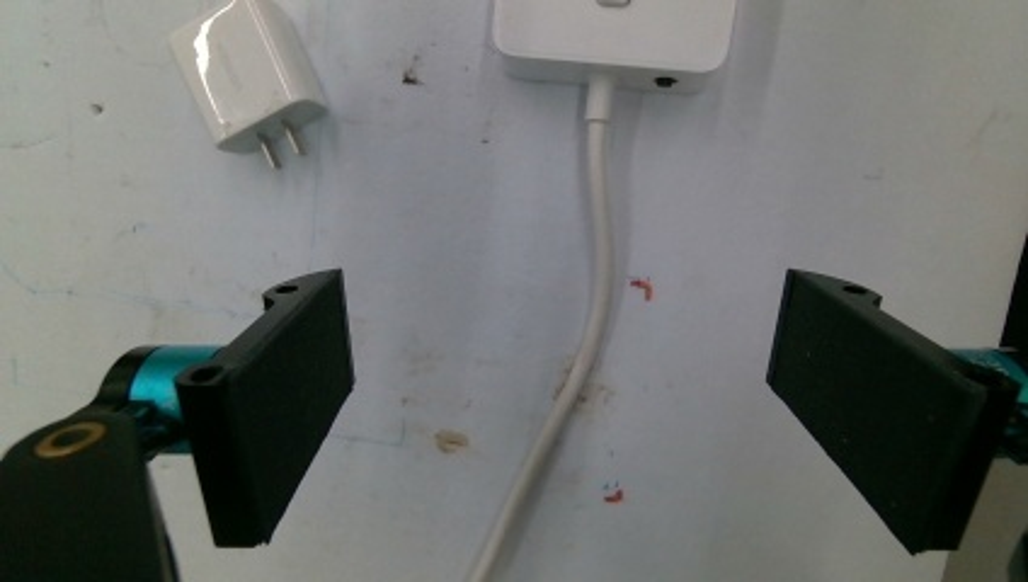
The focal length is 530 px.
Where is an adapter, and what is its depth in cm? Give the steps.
Pixel: (243, 64)
Edge pixels: (201, 108), (307, 59)
Size in pixels = sqrt((307 - 201)**2 + (108 - 59)**2) = 117 px
Actual size ~ 4.7 cm
Distance = focal length * actual size / size in pixels = 530 * 4.7 / 117 = 21.3 cm
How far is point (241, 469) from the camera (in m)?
0.07
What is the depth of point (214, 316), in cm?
25.4
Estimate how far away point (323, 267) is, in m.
0.24
